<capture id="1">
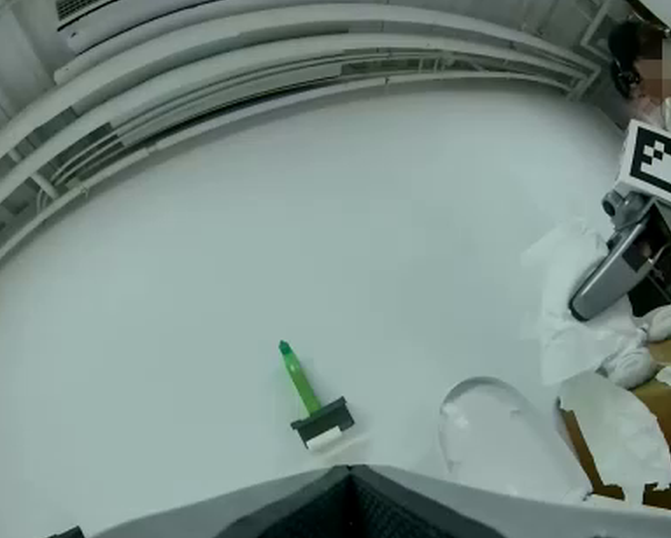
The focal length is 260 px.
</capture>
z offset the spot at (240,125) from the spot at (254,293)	46 centimetres.
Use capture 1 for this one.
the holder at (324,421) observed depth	70 centimetres.
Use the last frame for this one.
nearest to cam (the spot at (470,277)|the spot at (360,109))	The spot at (470,277).
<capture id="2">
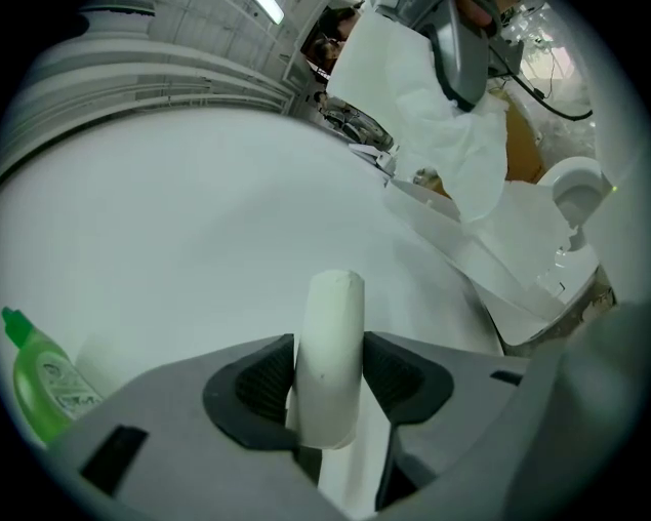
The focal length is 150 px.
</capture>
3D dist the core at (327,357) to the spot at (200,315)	15 centimetres.
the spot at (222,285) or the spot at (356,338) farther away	The spot at (222,285).
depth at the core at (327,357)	8 centimetres.
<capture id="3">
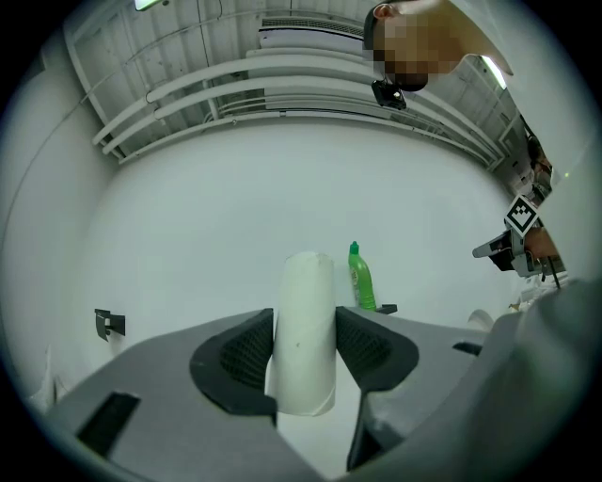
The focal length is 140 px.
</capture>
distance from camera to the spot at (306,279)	11 centimetres.
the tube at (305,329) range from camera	10 centimetres.
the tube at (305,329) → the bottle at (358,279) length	37 centimetres.
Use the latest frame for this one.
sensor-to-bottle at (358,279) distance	42 centimetres.
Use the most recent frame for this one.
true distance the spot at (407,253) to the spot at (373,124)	137 centimetres.
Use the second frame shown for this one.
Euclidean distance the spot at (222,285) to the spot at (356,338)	17 centimetres.
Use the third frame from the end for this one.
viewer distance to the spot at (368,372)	79 centimetres.
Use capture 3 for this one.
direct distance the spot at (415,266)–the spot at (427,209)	40 centimetres.
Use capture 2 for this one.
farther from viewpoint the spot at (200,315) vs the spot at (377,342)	The spot at (200,315).
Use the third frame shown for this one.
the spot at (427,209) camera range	65 centimetres.
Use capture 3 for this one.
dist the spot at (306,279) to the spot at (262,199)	60 centimetres.
